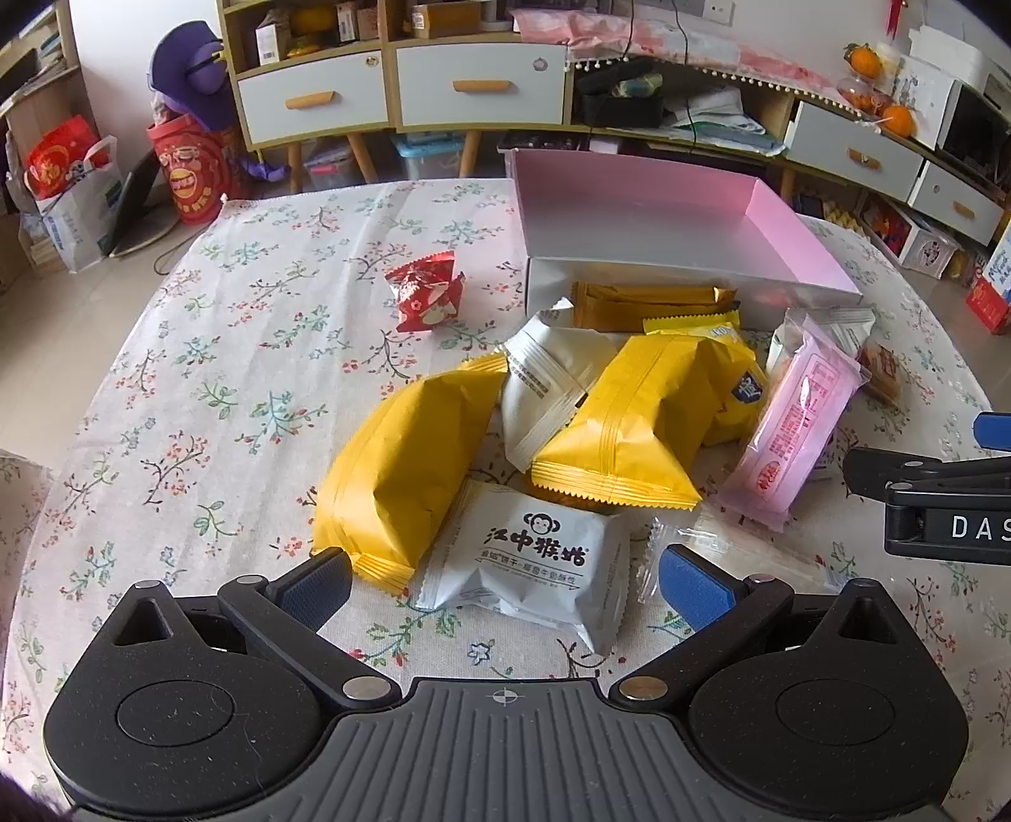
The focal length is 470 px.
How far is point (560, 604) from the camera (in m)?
0.175
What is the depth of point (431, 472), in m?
0.189
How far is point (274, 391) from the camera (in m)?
0.265
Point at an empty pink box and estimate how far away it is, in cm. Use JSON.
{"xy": [645, 209], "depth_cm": 39.1}
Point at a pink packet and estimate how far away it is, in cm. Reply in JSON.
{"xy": [800, 424], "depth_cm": 18.9}
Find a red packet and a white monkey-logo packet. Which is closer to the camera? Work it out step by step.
Red packet: at (427, 291), depth: about 27.1 cm
White monkey-logo packet: at (538, 557), depth: about 18.6 cm
Compare the depths: 18.6 < 27.1
Closer to the camera: white monkey-logo packet
